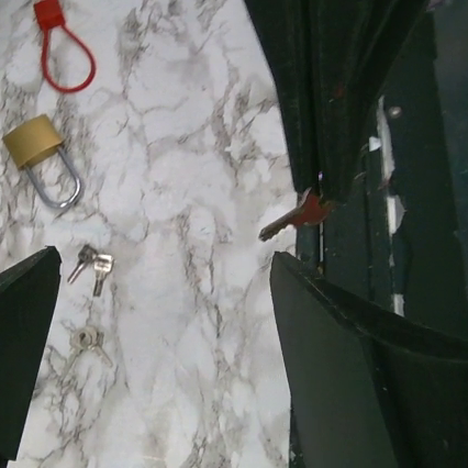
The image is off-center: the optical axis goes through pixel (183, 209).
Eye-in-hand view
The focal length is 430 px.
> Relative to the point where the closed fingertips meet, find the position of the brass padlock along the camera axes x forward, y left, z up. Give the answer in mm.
(318, 155, 93)
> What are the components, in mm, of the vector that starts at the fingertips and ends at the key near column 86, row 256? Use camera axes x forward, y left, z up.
(281, 90, -28)
